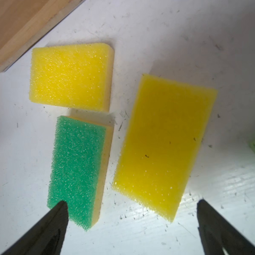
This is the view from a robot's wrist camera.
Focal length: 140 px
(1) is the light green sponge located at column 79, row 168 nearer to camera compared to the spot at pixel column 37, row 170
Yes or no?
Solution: yes
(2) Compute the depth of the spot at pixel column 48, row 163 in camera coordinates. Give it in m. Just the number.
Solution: 0.22
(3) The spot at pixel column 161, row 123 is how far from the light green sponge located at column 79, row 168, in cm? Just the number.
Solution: 11
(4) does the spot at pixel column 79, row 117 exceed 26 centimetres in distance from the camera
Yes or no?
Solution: no
